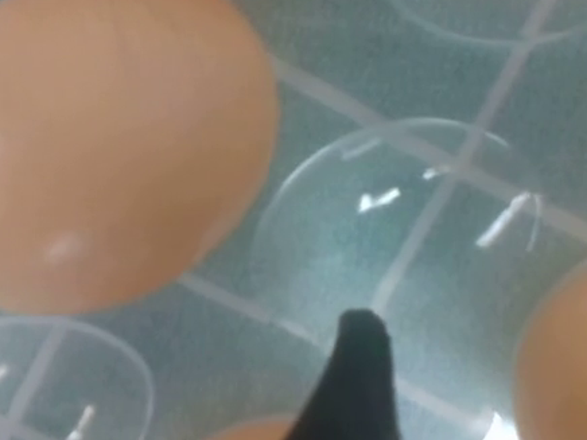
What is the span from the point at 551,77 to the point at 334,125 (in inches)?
1.52

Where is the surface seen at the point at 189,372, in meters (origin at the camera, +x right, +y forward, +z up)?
(-0.020, 0.153, -0.029)

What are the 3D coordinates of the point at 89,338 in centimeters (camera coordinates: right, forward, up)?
(-3.8, 15.2, -2.2)

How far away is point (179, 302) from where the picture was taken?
150mm

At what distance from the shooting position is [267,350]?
0.152 m

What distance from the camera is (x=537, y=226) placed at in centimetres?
14.7

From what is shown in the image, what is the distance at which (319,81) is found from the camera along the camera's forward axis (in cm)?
14.3

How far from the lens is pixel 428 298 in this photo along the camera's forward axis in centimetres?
15.0

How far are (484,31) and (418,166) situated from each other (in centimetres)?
2.6

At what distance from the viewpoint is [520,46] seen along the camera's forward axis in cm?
14.1

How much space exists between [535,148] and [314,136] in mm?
39

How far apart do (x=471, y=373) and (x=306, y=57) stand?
0.066m

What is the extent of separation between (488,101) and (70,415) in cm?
9.6

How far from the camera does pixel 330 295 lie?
150 millimetres

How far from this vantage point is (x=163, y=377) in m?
0.153

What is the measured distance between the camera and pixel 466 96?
14.3cm

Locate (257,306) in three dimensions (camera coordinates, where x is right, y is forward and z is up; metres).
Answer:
(-0.007, 0.150, -0.016)
